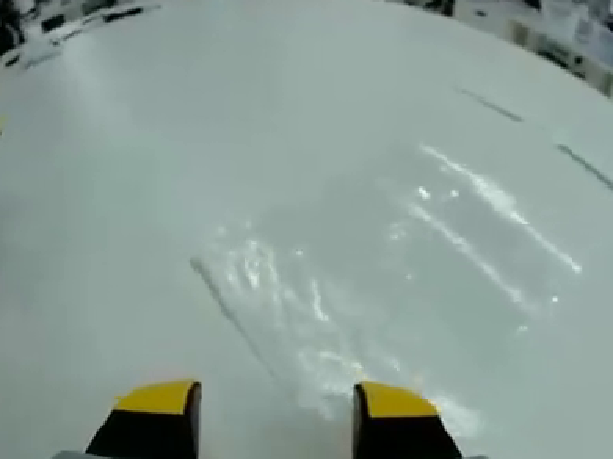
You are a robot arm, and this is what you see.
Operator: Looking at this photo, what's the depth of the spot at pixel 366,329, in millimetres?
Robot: About 157 mm
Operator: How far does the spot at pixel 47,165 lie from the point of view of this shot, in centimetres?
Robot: About 24 cm
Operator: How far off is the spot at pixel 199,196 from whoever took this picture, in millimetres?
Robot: About 215 mm
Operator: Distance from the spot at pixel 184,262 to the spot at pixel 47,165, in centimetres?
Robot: About 20 cm
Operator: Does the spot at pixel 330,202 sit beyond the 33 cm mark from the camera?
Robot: No
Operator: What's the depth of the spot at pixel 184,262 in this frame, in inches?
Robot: About 7 in
